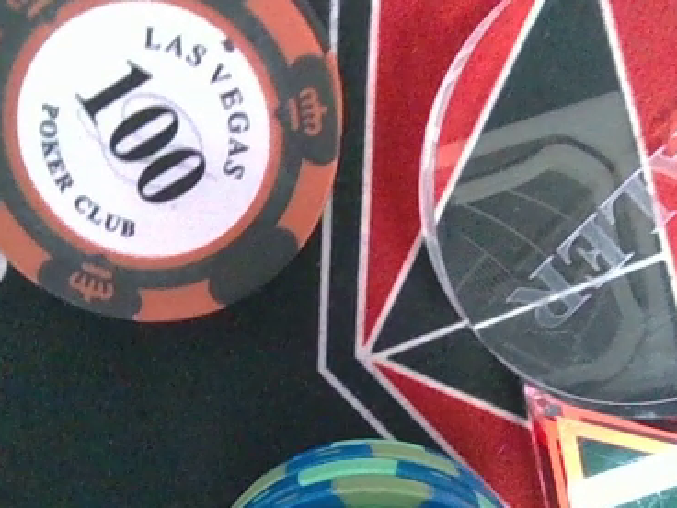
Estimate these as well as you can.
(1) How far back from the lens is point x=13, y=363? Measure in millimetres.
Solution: Close to 96 millimetres.
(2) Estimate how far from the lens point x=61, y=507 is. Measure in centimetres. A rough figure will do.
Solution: Estimated at 10 centimetres.
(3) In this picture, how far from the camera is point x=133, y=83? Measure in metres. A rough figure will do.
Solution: Close to 0.08 metres.
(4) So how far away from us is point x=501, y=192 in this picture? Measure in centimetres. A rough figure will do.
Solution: It's about 9 centimetres away.
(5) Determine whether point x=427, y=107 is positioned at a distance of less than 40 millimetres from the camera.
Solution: Nope
